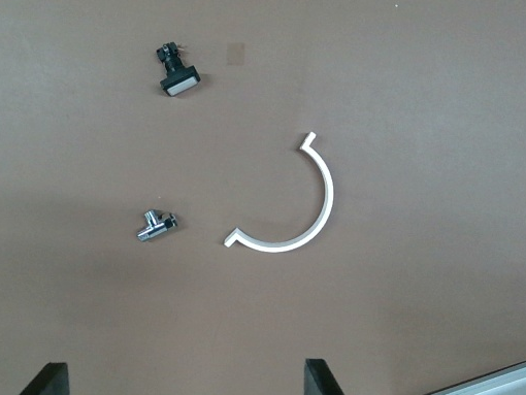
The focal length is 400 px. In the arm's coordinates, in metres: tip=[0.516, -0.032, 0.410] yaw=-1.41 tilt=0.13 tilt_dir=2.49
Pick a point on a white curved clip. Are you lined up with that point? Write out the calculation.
White curved clip: pixel (238, 235)
Going straight down, the gripper lands at: (233, 210)
Gap right in the picture ≈ 0.008 m
Gap up in the picture ≈ -0.034 m
Picture right, in the arm's axes = (cos(yaw), sin(yaw)) = (cos(-1.41), sin(-1.41)) = (0.160, -0.987)
Picture up, in the arm's axes = (-sin(yaw), cos(yaw)) = (0.987, 0.160)
Move = gap right × picture right + gap up × picture up = 0.008 × (0.160, -0.987) + (-0.034) × (0.987, 0.160) = (-0.032, -0.013) m
New position = tip + move = (0.516, -0.032) + (-0.032, -0.013) = (0.484, -0.045) m
Length of the move = √((-0.032)² + (-0.013)²) = 0.035 m
Lined up (within 0.02 m)? 0.035 ≥ 0.02, so no
